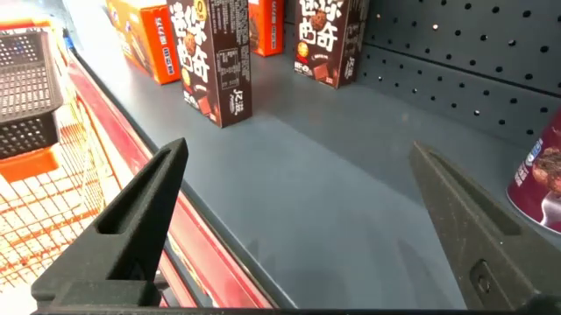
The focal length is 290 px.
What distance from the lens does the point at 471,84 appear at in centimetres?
35.2

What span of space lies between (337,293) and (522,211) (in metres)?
0.189

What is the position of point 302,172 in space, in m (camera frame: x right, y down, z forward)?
(0.023, 0.016, 0.286)

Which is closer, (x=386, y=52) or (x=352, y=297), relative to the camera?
(x=352, y=297)

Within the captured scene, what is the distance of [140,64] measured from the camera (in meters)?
0.493

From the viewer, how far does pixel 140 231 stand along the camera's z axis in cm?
8.0

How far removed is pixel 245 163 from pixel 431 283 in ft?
0.629

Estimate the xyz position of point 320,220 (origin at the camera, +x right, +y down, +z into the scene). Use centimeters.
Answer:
(3.4, 5.4, 23.9)

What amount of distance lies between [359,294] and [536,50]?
1.041ft

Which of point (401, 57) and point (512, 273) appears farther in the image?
point (401, 57)

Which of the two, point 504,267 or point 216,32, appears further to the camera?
point 216,32

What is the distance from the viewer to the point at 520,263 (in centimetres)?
6.9

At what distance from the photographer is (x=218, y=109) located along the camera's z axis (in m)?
0.346

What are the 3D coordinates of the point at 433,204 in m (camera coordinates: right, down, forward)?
(0.056, 0.018, 0.105)

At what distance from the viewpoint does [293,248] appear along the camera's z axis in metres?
0.219

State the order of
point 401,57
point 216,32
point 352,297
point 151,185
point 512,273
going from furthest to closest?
point 401,57 > point 216,32 > point 352,297 > point 151,185 > point 512,273

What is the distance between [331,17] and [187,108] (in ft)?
0.819

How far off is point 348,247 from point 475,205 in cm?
14.2

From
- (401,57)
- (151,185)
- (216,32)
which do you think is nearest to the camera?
(151,185)

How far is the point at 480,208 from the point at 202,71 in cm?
31.7

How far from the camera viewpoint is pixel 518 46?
0.310 m

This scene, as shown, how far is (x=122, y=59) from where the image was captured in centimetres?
55.0

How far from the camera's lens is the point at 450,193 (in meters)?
0.094
